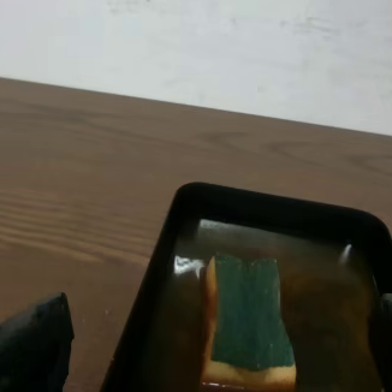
Lining up with the sponge at <249, 321> — what's the left/right and up/down move for the gripper? [cm] Positive means left and down. (-1.8, +11.8)
How far should I advance the hand so its fingertips are level with the sponge at <249, 321>? [cm] 11.0
